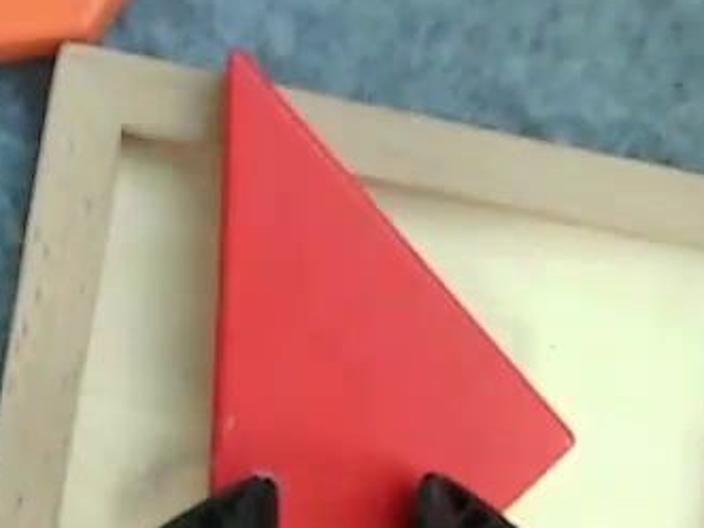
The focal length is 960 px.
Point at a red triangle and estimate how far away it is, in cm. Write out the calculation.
Position in the image: (362, 382)
Endpoints: (216, 420), (562, 424)
Apparent span = sqrt((562 - 216)^2 + (424 - 420)^2) = 346 px
Real span ≈ 4.9 cm
Depth = focal length * real span / apparent span = 960 * 4.9 / 346 = 13.6 cm
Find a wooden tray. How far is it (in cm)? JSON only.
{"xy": [679, 307], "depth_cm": 14.9}
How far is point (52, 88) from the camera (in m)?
0.123
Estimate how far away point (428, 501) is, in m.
0.119
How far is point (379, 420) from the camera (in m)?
0.128
